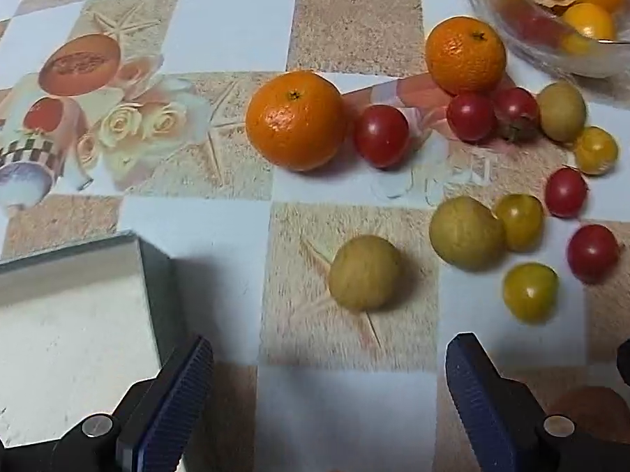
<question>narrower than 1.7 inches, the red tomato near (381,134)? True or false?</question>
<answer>True.</answer>
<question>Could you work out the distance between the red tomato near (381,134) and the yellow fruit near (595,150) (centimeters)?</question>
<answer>About 9.6 centimeters.</answer>
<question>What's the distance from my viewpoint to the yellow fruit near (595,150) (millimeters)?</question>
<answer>About 159 millimeters.</answer>
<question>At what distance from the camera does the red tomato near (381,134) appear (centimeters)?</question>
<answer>About 15.9 centimeters.</answer>
